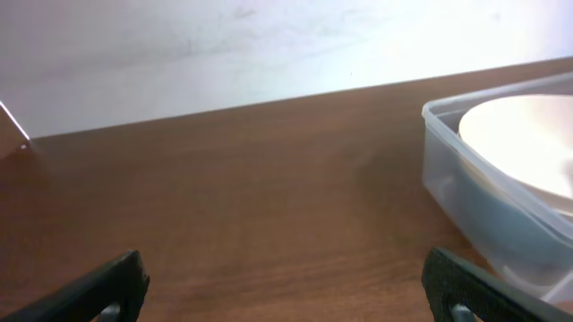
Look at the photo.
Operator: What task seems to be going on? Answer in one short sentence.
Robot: Nothing is being held, so the task isn't clear, though it may involve the things on the right.
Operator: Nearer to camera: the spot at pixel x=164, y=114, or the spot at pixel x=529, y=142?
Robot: spot at pixel x=529, y=142
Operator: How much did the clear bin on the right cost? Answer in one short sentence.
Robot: I can't tell its price from the photo.
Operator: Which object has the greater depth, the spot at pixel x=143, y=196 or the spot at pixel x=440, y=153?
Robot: spot at pixel x=143, y=196
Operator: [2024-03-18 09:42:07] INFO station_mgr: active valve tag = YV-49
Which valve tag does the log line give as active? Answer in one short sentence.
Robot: The active valve tag is YV-49.
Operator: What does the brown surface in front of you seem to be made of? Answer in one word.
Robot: Wood
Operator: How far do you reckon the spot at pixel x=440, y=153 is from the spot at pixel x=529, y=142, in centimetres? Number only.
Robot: 10.9
